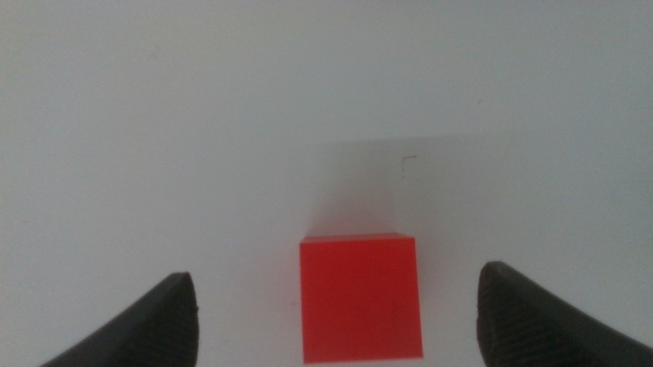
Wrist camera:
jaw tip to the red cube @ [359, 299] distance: 2.9 in
